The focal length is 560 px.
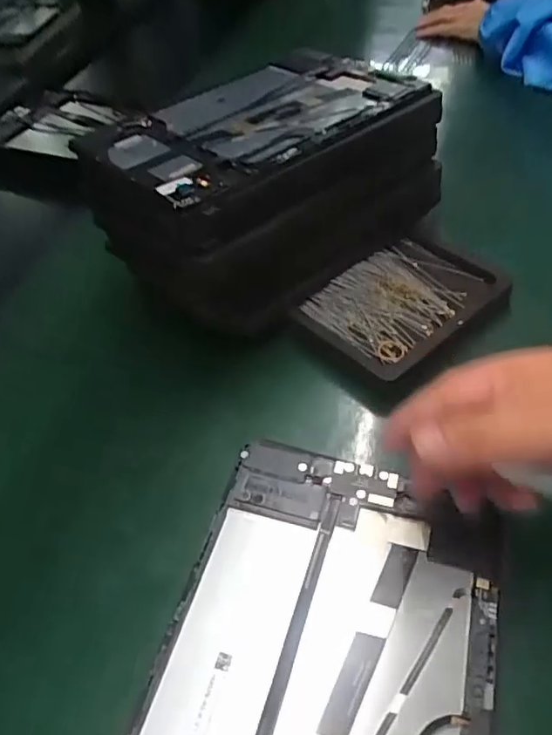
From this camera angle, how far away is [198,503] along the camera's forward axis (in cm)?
48.3

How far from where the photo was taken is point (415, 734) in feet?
0.78

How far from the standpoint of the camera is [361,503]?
309 mm

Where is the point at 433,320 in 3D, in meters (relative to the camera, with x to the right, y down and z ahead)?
(0.118, -0.035, 0.417)

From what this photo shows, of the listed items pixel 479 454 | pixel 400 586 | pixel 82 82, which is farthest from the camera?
pixel 82 82

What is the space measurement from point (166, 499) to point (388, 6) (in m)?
0.79

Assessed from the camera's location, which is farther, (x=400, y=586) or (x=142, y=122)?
(x=142, y=122)

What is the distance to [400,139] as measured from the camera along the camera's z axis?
1.378 ft

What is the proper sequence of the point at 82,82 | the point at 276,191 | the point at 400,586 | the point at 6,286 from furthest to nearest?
1. the point at 82,82
2. the point at 6,286
3. the point at 276,191
4. the point at 400,586

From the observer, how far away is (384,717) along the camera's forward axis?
0.800 ft

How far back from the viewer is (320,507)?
308 mm

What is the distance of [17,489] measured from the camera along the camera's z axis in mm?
469

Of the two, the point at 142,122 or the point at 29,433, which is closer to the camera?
the point at 142,122

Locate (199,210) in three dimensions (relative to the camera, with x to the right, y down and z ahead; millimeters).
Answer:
(-46, -94, 335)

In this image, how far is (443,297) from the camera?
1.419 feet

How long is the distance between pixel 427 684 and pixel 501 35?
76.9 cm

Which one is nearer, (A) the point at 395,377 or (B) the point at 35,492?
(A) the point at 395,377

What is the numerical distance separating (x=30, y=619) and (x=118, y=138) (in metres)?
0.40

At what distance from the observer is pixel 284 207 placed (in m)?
0.37

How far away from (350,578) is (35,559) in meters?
0.32

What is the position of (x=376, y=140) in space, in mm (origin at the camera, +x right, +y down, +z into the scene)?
(73, -165, 406)

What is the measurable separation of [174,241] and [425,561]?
0.23 meters

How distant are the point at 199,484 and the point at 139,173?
10.00 inches
